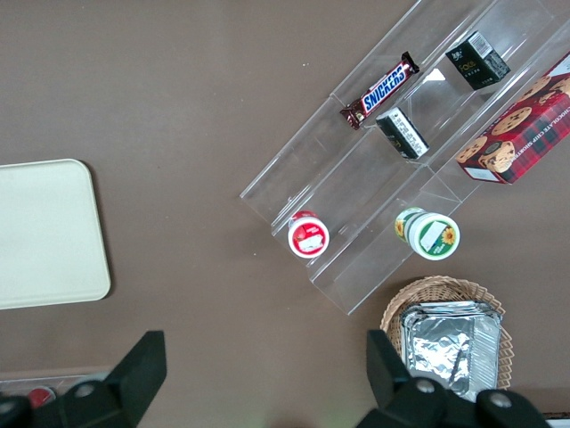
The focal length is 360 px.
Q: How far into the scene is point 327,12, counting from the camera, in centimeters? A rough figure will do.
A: Point 327,12 appears at a camera distance of 57cm.
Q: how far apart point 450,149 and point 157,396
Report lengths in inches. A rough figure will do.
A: Point 450,149 and point 157,396 are 27in apart.
